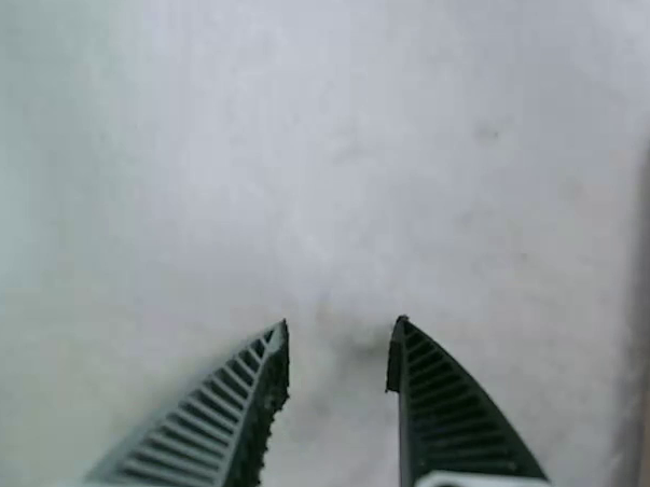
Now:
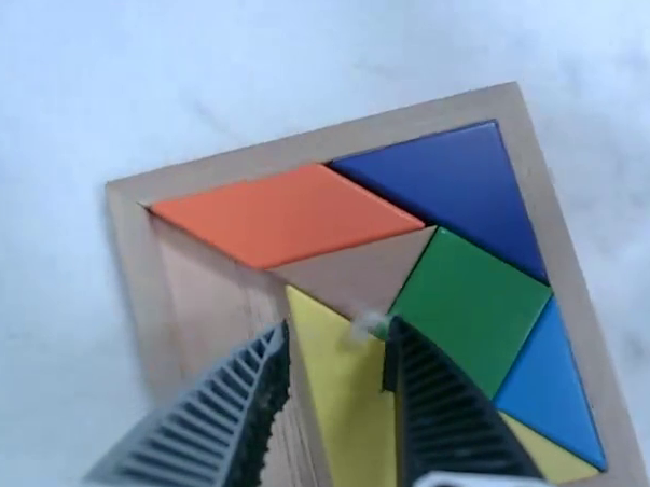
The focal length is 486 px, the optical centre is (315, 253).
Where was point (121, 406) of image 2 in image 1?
[586, 358]
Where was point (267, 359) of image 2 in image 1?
on the gripper
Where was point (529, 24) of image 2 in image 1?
out of view
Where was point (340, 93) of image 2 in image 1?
out of view
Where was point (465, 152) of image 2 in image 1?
out of view
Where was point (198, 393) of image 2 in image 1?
on the gripper
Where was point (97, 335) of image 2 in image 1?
[585, 274]
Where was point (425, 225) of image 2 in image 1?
out of view
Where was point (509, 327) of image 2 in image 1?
out of view
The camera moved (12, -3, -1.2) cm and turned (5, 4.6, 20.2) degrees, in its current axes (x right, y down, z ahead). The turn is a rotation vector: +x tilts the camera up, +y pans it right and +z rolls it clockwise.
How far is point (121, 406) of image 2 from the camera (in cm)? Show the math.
Same point in image 1: (586, 358)
Lens distortion: small
Corrected for the turn = (586, 358) rotated by (-5, -4.6, -20.2) degrees = (567, 305)
Parallax in x = 567 - 121 = 446 px
Pixels from centre = 567 - 315 = 252 px
Depth = (focal length * move right - pixels from centre * move ahead) / parallax = (486 * 12 - 252 * (-1.2)) / 446 = (5832 - (-302.4)) / 446 = 6134.4 / 446 = 13.8 cm
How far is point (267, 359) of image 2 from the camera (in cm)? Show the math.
Same point in image 1: it moves with the camera, so can't triangulate
Depth by eye ~ 10.8 cm
